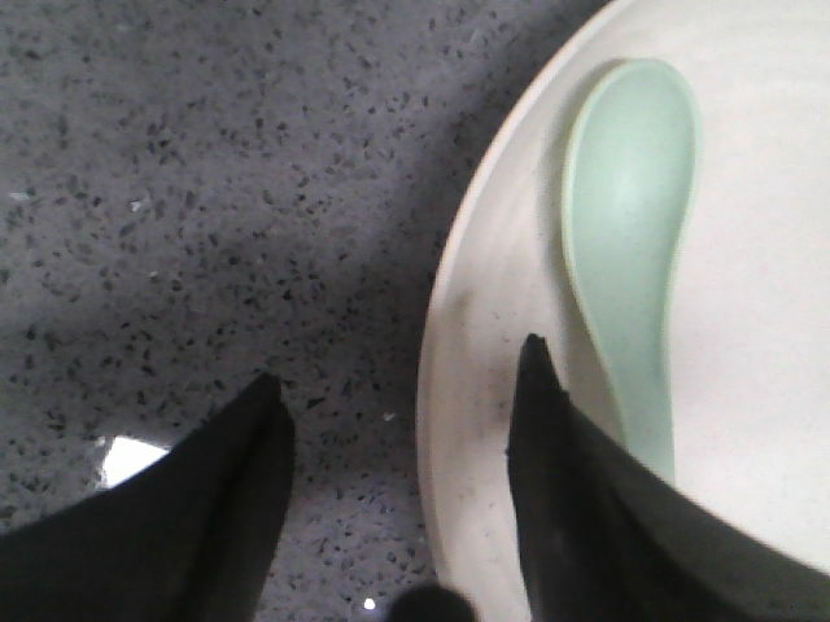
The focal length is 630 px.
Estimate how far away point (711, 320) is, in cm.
17.6
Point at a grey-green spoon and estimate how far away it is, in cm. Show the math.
Pixel: (636, 136)
Opposite edges: (613, 395), (638, 60)
Size in the image = sqrt((638 - 613)**2 + (395 - 60)**2) = 336 px
Actual size ~ 8.5 cm
Depth = focal length * actual size / size in the image = 630 * 8.5 / 336 = 15.9 cm
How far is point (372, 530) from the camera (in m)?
0.161
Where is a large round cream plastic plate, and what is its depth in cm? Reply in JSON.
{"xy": [750, 307], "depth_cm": 17.9}
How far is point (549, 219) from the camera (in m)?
0.164
